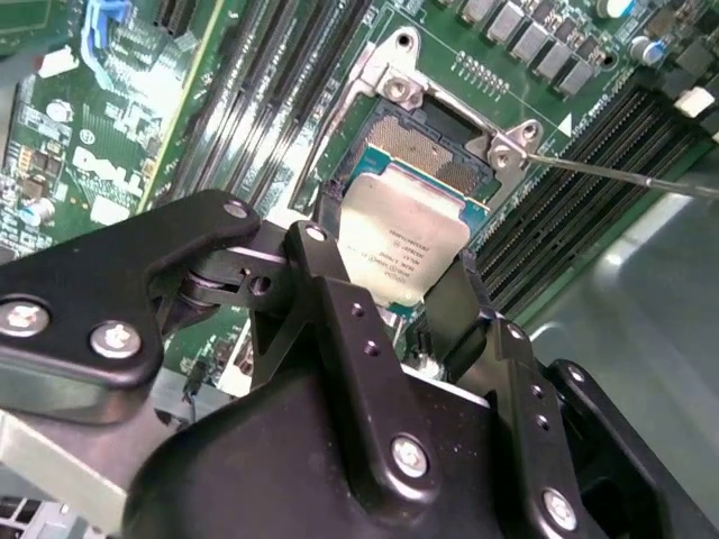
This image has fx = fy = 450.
Q1. Check whether the distance from the camera to pixel (519, 398) exceeds 4 centimetres.
A1. Yes

Q2. How far away does pixel (187, 303) sit from the point where this was shot? Use cm. Just the number.
A2. 10.0

Q3. Judging by depth only, is pixel (129, 350) nearer to the viewer than pixel (132, 207)?
A3. Yes

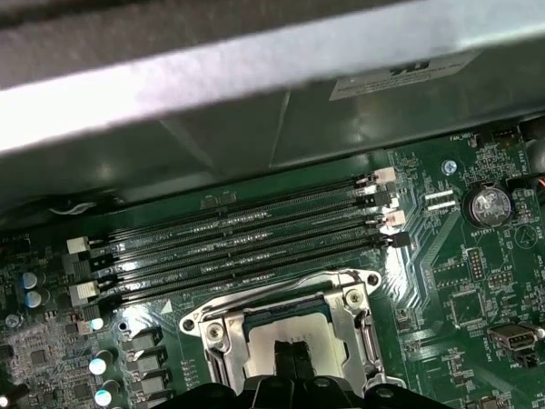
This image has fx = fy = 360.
Q4. Check whether the distance from the camera to pixel (82, 290) exceeds 9.9 centimetres.
A4. Yes

Q5. How far away does pixel (431, 91) sit from the point where this was shot? Use cm. Just the number.
A5. 9.7

Q6. Judging by depth only, is pixel (282, 397) nearer to the viewer than pixel (514, 358)?
A6. Yes

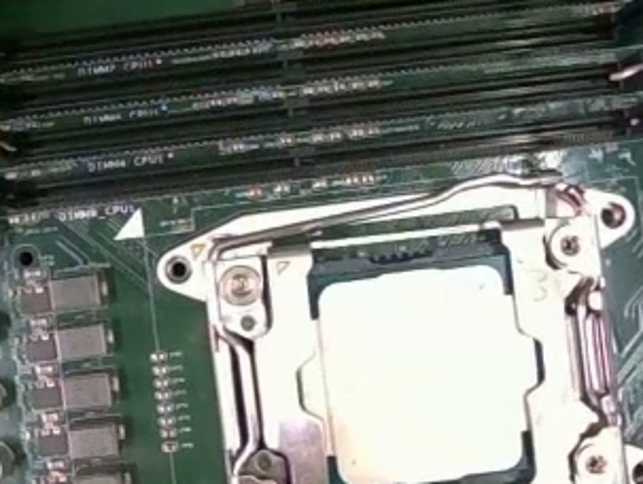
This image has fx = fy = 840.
Q7. Check whether the distance from the camera to pixel (24, 236) exceeds 40 centimetres.
A7. No

Q8. How far away does pixel (408, 151) sit from the point where this was shot? Use cm. Just the number.
A8. 18.2

